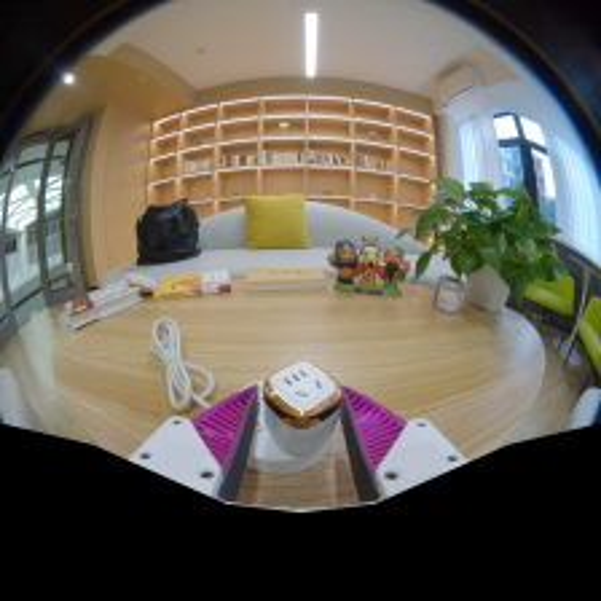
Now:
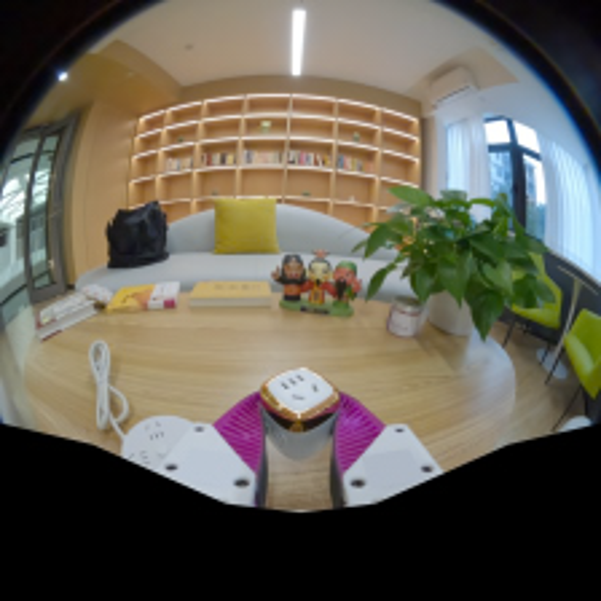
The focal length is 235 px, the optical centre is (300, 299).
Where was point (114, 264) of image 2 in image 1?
[144, 260]
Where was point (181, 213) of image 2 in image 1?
[204, 213]
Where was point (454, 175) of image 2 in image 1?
[469, 171]
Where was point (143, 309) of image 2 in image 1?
[196, 295]
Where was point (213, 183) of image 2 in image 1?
[234, 184]
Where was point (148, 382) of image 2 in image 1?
[225, 356]
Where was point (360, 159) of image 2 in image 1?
[378, 157]
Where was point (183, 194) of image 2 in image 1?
[205, 195]
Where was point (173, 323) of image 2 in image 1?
[233, 305]
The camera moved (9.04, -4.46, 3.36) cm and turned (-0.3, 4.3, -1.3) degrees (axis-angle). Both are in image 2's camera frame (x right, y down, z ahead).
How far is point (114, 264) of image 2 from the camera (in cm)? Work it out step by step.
Same point in image 1: (144, 260)
Lens distortion: too large to triangulate
Depth ~ 93.5 cm
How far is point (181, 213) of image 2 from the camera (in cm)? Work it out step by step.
Same point in image 1: (204, 213)
Lens distortion: too large to triangulate
Depth ~ 257.7 cm
